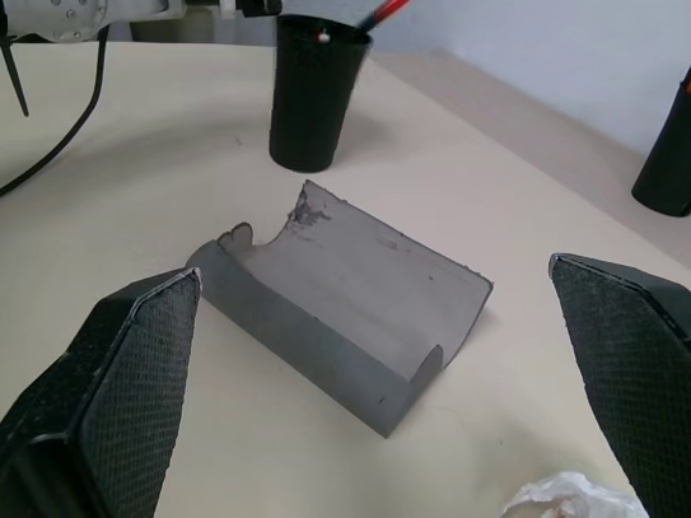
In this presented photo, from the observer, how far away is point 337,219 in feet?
1.24

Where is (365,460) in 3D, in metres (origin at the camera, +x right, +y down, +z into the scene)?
(0.010, 0.095, 0.239)

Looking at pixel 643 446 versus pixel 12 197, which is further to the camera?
pixel 12 197

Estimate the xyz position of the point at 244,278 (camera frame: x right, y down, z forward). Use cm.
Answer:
(-6.0, 1.1, 29.8)

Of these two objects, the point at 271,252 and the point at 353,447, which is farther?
the point at 271,252

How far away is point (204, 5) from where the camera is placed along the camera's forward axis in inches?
13.79

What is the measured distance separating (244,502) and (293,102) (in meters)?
0.30

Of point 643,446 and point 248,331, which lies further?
point 248,331

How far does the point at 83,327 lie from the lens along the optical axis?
0.226ft

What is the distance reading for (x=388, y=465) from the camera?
0.782 feet

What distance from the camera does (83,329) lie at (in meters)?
0.07

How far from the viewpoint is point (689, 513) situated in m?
0.07

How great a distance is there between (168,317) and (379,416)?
191 millimetres

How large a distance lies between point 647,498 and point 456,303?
26.4 centimetres

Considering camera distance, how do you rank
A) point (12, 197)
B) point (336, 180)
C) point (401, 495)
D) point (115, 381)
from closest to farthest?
point (115, 381) → point (401, 495) → point (12, 197) → point (336, 180)

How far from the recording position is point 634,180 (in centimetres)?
58.4

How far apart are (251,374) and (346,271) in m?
0.11

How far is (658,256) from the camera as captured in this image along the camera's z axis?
448 mm

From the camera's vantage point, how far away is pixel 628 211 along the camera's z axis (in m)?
0.51

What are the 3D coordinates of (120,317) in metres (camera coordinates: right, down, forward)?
(-0.032, 0.008, 0.070)

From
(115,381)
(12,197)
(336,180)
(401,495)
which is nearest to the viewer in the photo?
(115,381)

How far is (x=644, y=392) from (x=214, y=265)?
0.845ft

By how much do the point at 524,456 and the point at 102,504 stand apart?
0.24 meters
